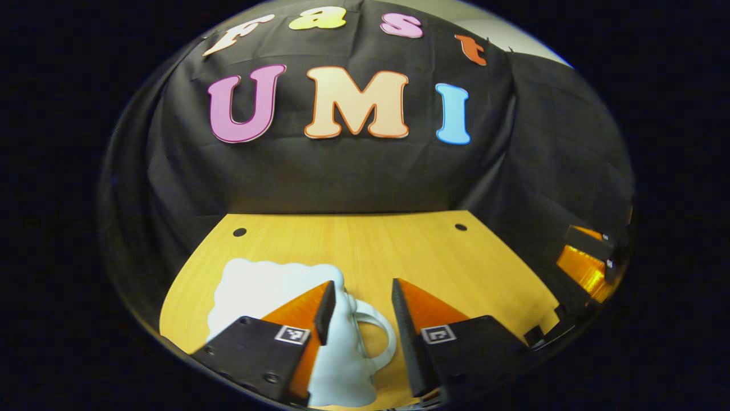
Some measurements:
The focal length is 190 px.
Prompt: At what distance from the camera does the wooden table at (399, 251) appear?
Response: 463 millimeters

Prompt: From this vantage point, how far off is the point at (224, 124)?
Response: 406 millimeters

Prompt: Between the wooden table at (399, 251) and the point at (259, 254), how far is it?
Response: 363 millimeters

